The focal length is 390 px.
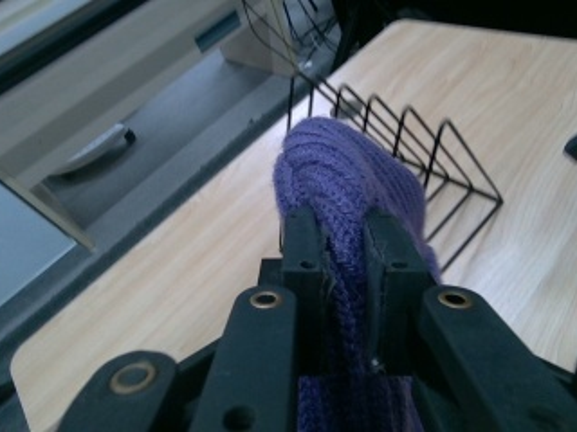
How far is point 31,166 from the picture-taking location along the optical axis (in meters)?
1.256

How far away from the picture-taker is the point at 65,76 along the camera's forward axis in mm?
1214

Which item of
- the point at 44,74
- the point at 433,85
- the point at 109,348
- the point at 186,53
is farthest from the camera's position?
the point at 186,53

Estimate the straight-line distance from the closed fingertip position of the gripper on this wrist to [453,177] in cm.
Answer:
38.1

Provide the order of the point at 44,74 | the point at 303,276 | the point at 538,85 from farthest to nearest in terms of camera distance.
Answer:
the point at 44,74, the point at 538,85, the point at 303,276

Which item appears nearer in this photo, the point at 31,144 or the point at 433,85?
the point at 433,85

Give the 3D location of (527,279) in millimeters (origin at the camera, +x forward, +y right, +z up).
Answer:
(349, 218, -58)

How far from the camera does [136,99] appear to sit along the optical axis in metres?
1.390

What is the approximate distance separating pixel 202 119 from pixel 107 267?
79.0 centimetres

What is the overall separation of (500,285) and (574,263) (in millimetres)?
67

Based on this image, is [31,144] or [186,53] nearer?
[31,144]

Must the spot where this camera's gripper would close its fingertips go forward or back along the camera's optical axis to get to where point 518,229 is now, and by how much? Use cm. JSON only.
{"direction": "forward", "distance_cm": 26.9}

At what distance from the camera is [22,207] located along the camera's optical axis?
4.127 feet

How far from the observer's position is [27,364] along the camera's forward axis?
1.535 feet

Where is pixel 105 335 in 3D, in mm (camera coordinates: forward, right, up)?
(460, -213, -140)

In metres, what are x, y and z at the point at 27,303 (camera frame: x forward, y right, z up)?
(1.369, -0.903, -0.303)

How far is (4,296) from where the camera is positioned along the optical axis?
4.383 ft

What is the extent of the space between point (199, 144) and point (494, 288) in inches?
59.29

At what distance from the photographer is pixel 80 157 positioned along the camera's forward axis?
174.1 cm

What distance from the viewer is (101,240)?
149.7 cm

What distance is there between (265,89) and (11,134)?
1023mm

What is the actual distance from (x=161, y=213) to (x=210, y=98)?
2.344ft

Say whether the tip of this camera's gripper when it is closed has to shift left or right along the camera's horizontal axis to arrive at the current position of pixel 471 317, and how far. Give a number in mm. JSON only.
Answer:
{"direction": "right", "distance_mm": 19}

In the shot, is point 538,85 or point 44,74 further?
point 44,74

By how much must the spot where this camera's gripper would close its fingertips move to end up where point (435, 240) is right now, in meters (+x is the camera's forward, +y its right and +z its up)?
(0.291, 0.141, -0.018)

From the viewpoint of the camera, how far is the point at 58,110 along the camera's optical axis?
4.070 feet

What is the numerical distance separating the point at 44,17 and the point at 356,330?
1347mm
